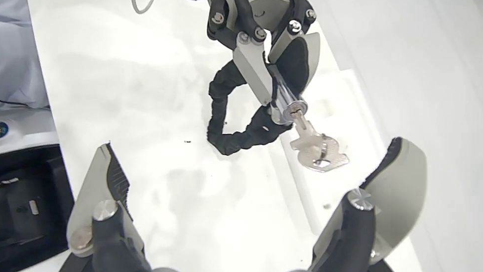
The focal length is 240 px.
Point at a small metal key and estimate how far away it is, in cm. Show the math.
Location: (318, 150)
Opposite edges: (300, 162), (323, 134)
Size in pixels = sqrt((323 - 300)^2 + (162 - 134)^2) = 36 px
True size ≈ 2.2 cm
Depth = focal length * true size / size in pixels = 240 * 2.2 / 36 = 14.7 cm
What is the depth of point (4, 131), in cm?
59.4
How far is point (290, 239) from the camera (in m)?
0.458
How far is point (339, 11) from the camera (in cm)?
145.2
